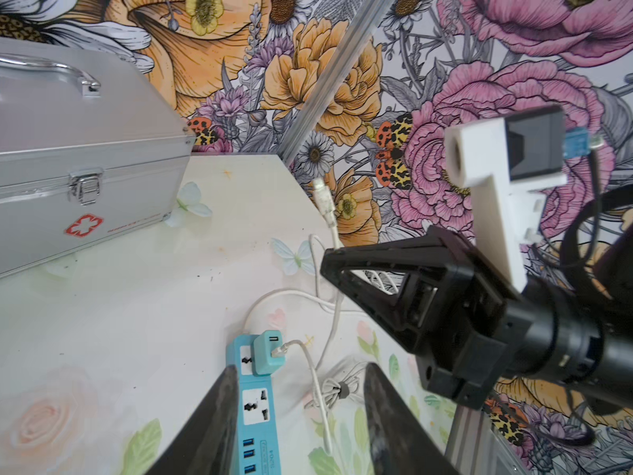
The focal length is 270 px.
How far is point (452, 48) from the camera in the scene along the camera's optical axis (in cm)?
52.0

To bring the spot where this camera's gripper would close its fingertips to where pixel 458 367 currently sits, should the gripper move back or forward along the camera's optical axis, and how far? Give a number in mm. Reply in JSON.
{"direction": "forward", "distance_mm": 51}

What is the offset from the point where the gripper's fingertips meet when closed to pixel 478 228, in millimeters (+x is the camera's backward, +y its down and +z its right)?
(-70, -53, 102)

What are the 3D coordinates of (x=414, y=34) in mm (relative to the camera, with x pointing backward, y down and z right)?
(-553, -396, 201)

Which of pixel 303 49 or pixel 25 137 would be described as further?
pixel 303 49

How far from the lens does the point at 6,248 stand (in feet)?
0.825

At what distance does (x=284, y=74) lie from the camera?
578mm

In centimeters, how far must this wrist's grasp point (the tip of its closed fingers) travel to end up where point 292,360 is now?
35.5

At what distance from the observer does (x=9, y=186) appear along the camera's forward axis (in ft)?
0.696

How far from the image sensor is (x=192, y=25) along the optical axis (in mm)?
388

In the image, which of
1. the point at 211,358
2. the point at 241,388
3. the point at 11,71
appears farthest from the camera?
the point at 211,358

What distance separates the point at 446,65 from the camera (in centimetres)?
53.3

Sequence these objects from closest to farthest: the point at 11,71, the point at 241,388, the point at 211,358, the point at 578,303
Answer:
the point at 241,388 < the point at 578,303 < the point at 11,71 < the point at 211,358

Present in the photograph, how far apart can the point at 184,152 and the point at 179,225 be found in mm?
139

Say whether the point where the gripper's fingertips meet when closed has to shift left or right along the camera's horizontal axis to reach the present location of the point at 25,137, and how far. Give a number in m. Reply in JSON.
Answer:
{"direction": "left", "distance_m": 0.242}

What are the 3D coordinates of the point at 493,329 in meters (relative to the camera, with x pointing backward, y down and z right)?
(-0.137, 0.042, 0.086)

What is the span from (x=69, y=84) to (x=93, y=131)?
0.072m

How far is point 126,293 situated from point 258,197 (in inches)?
12.74

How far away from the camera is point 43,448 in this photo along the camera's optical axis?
0.232 m

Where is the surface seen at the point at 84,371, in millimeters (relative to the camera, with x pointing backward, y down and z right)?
(-275, 133, -248)

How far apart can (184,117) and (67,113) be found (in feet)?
0.904

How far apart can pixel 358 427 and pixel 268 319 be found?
209 mm

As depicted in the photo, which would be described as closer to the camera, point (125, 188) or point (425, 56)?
point (125, 188)

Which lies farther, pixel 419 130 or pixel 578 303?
pixel 419 130

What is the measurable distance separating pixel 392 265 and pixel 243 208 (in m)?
0.436

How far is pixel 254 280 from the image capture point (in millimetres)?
465

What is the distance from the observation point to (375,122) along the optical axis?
64.1cm
